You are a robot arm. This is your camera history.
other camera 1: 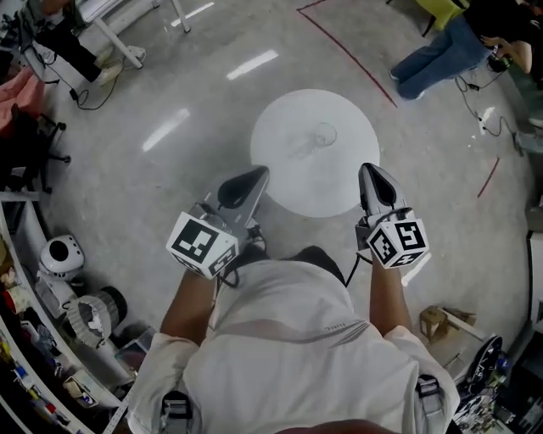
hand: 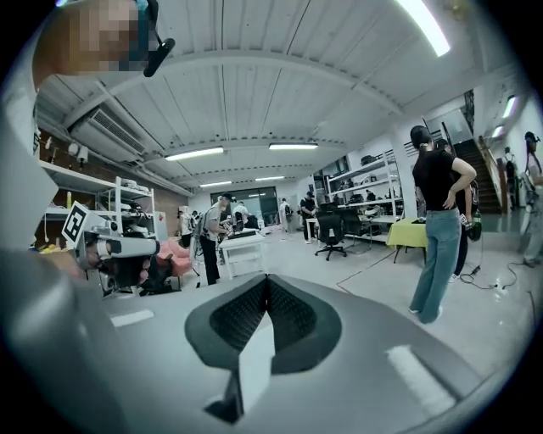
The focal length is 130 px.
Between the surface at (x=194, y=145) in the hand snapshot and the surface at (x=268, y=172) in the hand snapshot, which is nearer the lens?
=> surface at (x=194, y=145) in the hand snapshot
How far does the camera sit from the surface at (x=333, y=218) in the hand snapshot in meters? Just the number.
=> 2.47
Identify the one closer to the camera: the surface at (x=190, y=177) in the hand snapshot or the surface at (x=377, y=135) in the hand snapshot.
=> surface at (x=377, y=135) in the hand snapshot
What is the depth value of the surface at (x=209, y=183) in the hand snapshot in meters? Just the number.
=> 5.04
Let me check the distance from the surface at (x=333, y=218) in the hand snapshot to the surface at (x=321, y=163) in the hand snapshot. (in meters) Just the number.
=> 3.63
